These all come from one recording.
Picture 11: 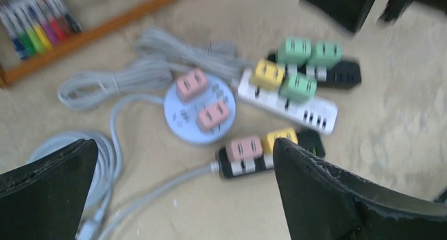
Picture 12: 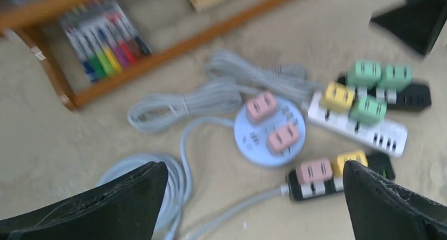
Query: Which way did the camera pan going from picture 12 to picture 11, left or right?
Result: right
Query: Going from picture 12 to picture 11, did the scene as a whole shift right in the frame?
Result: no
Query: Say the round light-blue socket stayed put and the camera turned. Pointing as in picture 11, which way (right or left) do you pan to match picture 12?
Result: left
